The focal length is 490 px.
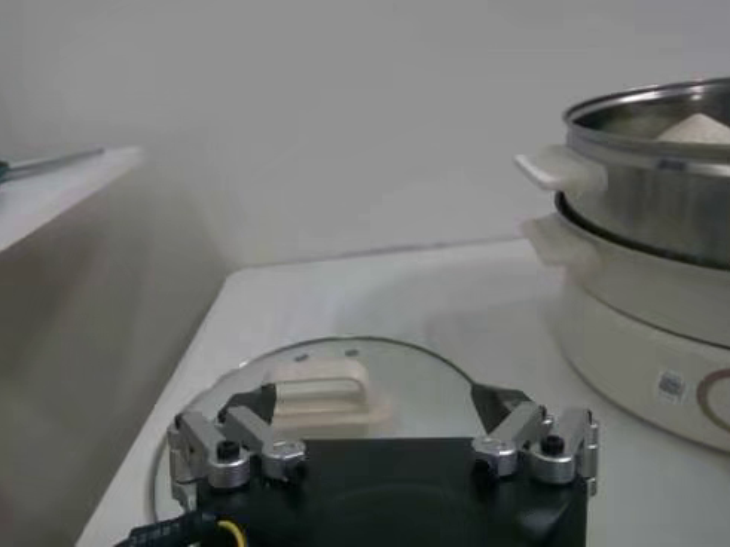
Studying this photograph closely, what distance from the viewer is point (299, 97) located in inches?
25.38

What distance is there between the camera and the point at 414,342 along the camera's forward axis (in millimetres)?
519

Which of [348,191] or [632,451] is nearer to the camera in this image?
[632,451]

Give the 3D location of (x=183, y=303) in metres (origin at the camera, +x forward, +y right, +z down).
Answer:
(0.771, -0.291, 0.049)

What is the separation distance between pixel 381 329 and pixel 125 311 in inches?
18.21

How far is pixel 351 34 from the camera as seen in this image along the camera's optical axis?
0.613m

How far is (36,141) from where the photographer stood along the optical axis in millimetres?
658

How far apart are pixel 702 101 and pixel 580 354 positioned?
0.278 meters

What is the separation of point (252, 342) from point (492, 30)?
483 millimetres

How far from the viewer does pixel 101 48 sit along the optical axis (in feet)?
2.002

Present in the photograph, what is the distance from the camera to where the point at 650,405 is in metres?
0.362

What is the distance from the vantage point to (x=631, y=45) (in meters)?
0.627

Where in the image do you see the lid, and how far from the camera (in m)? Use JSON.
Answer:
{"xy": [317, 390], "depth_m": 0.387}

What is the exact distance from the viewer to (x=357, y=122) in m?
0.661

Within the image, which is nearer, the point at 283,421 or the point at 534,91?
the point at 283,421

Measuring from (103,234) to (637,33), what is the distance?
0.779 metres

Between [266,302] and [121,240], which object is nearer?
[266,302]

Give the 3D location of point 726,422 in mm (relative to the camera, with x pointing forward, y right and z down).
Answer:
(328, 239, 99)
